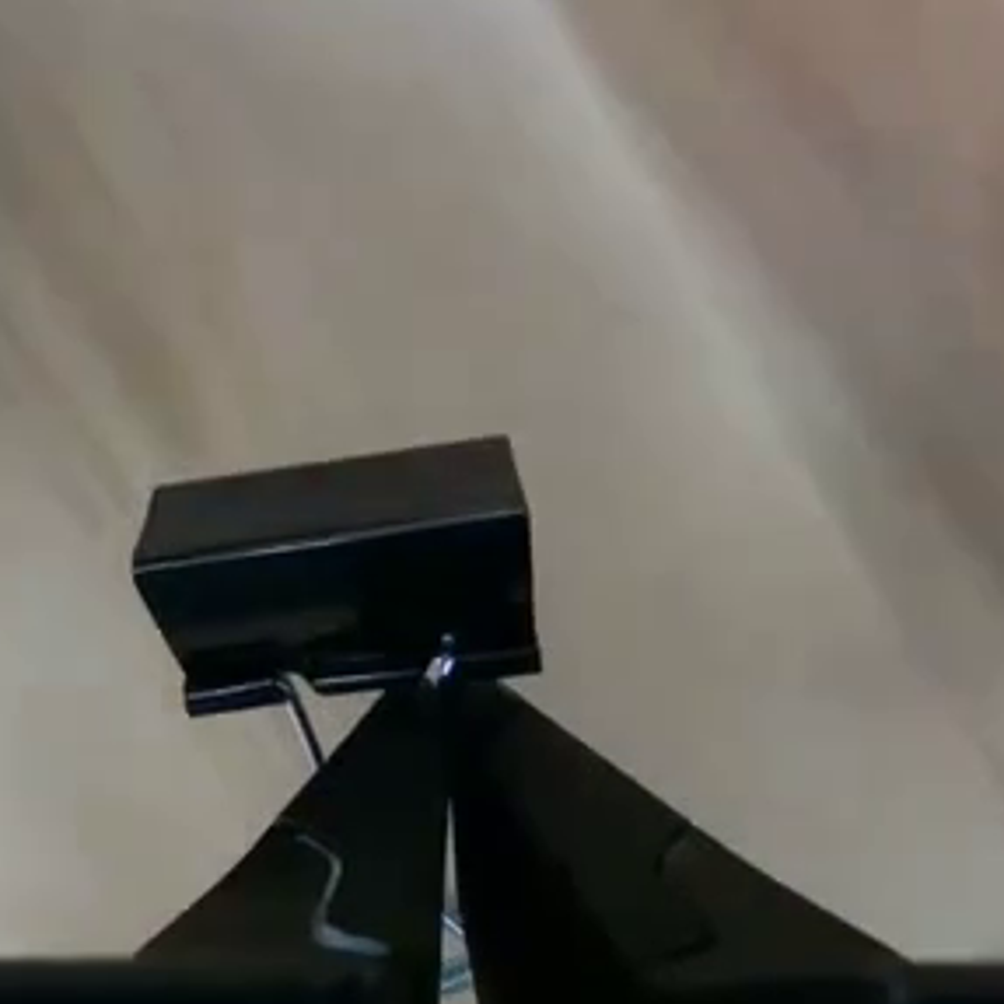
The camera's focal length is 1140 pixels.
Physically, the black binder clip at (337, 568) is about 3 cm in length.
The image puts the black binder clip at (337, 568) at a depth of 10 cm.
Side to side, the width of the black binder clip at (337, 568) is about 2 cm.
